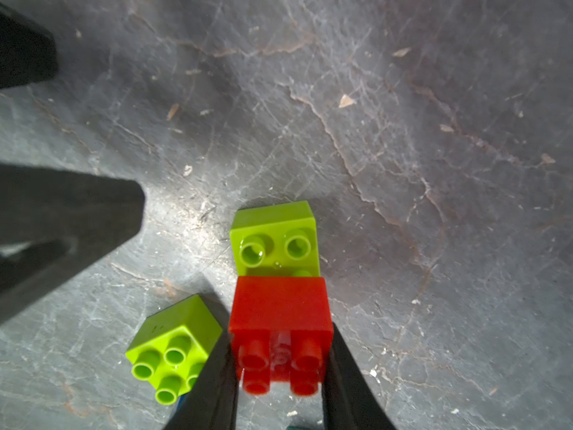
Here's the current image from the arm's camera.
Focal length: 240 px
From where the picture was taken, the spot at column 213, row 96 is about 3.5 inches away.
In this photo, of the spot at column 467, row 329 and the spot at column 423, row 149, the more distant one is the spot at column 467, row 329.
Along the camera's viewing axis, the spot at column 88, row 122 is 3.5 inches out.
The spot at column 467, row 329 and the spot at column 88, row 122 are 7.9 inches apart.
